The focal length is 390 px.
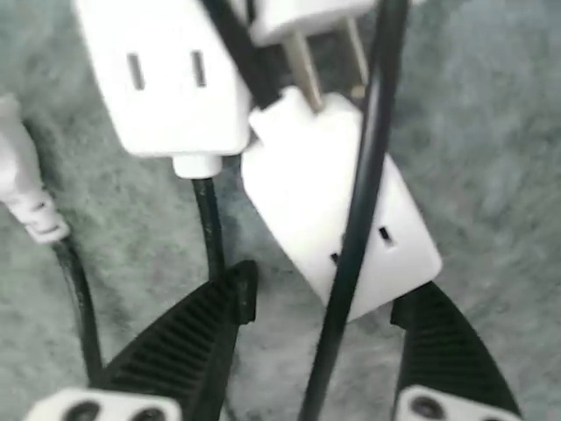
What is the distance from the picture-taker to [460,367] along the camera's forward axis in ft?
0.277

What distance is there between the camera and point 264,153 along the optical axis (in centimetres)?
9.0

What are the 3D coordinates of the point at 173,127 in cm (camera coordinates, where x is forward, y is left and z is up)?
(8.6, 2.5, 1.8)

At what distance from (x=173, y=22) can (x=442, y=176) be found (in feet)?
0.243

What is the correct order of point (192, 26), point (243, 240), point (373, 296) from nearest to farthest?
point (192, 26) < point (373, 296) < point (243, 240)

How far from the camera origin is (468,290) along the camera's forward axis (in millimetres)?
120

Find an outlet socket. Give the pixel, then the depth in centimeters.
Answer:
(337, 211), 9.2 centimeters

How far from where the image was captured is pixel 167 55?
8.0 cm

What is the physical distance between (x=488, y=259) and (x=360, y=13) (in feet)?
0.252

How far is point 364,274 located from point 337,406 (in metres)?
0.073

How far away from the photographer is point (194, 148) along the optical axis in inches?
3.48

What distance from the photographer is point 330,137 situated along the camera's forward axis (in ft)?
0.282

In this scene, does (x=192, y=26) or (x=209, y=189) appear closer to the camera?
(x=192, y=26)

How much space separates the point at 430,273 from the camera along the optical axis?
0.317ft

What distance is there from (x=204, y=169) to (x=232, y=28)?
3.2 centimetres

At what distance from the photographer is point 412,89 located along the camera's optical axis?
0.097 metres

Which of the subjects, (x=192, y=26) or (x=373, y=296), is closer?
(x=192, y=26)

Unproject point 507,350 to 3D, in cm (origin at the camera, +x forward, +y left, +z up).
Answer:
(12.9, -7.1, -4.5)
